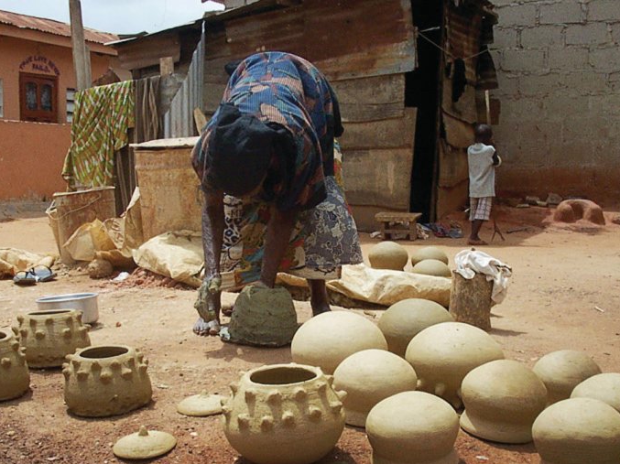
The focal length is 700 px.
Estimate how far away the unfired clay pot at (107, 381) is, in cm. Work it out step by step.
Endpoints: (63, 381), (151, 381)
Real span ≈ 35.4 cm
Apparent span = 151 − 63 = 88 px
Distance = focal length × real span / apparent span = 700 × 35.4 / 88 = 281.6 cm
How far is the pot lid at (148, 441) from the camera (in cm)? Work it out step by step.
Endpoints: (112, 445), (176, 445)
Real span ≈ 22.6 cm
Apparent span = 176 − 112 = 64 px
Distance = focal length × real span / apparent span = 700 × 22.6 / 64 = 247.2 cm
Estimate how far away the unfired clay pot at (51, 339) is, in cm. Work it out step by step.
Endpoints: (11, 329), (88, 329)
Real span ≈ 37.6 cm
Apparent span = 88 − 11 = 77 px
Distance = focal length × real span / apparent span = 700 × 37.6 / 77 = 341.8 cm
